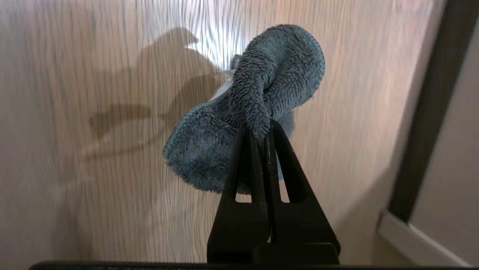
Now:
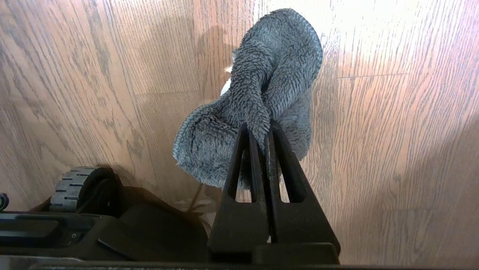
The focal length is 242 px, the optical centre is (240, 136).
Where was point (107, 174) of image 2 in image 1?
out of view
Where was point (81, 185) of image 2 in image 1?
out of view
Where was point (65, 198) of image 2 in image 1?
out of view
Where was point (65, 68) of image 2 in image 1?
out of view
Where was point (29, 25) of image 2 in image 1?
out of view
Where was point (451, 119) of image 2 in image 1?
[336, 209]
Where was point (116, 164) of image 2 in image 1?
out of view
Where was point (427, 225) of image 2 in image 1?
out of view
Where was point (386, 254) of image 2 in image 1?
out of view
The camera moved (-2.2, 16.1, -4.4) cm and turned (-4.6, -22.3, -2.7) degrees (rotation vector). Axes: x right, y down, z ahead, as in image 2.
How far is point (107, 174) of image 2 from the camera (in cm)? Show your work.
Match in image 1: out of view, so can't triangulate
Estimated depth ≈ 49.6 cm
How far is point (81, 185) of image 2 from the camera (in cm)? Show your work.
Match in image 1: out of view, so can't triangulate
Estimated depth ≈ 42.8 cm
